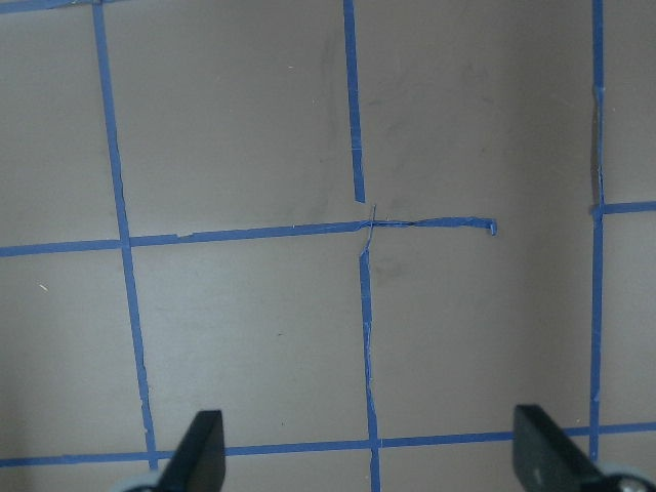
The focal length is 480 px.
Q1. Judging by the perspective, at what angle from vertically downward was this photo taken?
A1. ~8 deg.

